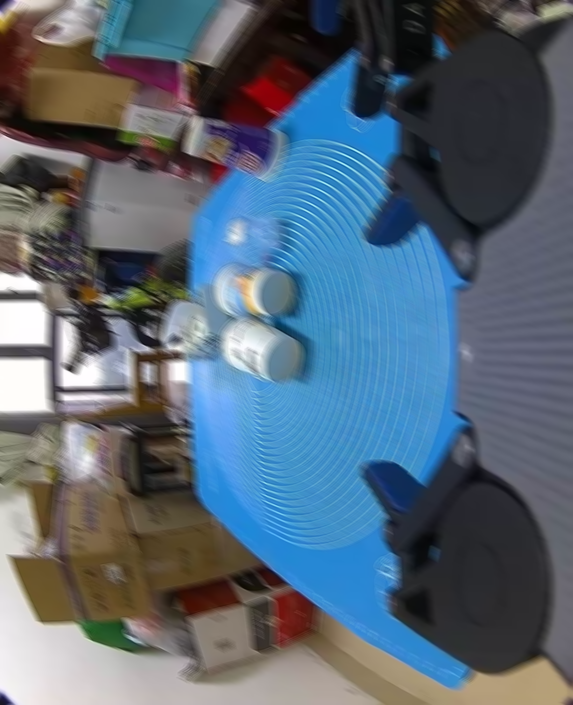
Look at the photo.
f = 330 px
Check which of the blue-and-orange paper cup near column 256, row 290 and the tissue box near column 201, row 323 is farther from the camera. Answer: the tissue box
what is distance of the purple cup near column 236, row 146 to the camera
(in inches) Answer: 14 inches
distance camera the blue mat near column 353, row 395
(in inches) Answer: 12 inches
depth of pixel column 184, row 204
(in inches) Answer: 55 inches
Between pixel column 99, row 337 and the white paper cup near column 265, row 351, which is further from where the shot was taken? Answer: pixel column 99, row 337
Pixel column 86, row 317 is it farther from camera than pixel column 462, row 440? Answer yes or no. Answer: yes
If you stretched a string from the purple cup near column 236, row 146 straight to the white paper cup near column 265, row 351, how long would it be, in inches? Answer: 11 inches
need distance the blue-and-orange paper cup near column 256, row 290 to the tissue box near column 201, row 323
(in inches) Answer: 7 inches
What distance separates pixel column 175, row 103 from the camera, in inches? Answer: 32 inches
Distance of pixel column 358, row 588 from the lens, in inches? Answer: 11 inches
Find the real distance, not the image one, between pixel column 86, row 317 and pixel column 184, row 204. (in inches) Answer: 28 inches
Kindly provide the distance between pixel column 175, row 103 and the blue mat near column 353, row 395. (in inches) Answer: 43 inches
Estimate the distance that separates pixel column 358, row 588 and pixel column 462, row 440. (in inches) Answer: 12 inches
